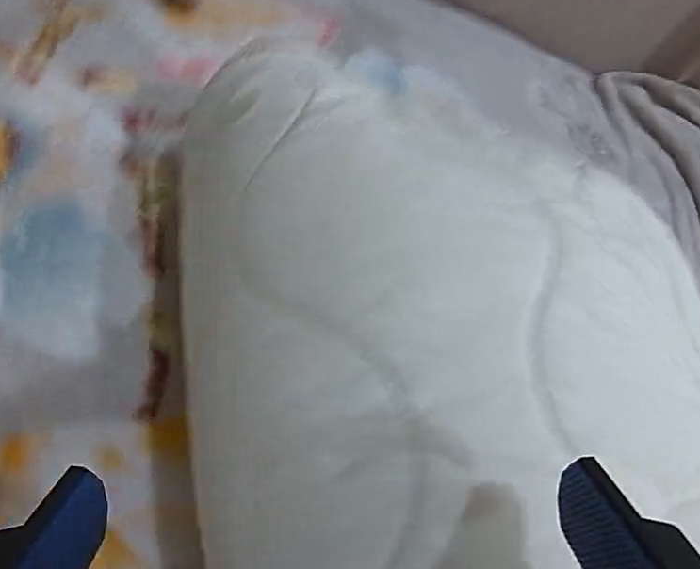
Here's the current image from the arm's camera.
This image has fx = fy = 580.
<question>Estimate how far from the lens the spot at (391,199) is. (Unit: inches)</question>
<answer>approx. 6.9 in</answer>
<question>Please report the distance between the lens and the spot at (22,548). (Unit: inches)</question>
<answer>approx. 2.8 in</answer>
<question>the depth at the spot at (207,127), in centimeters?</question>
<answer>approx. 22.4 cm</answer>
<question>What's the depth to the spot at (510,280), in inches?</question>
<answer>approx. 6.4 in</answer>
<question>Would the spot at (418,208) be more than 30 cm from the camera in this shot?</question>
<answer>nope</answer>
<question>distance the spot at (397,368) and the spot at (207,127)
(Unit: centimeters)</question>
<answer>approx. 13.6 cm</answer>
